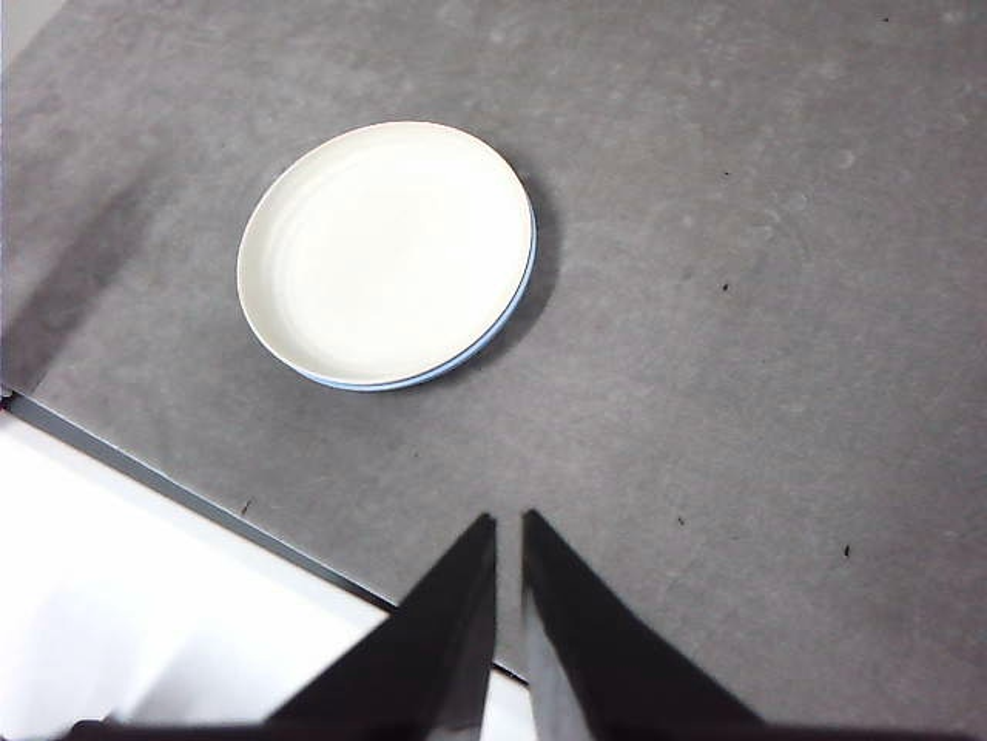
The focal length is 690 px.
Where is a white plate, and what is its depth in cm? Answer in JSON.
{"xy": [386, 261], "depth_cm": 48.9}
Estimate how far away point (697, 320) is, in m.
0.426
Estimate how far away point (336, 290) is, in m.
0.487
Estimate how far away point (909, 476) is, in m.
0.362
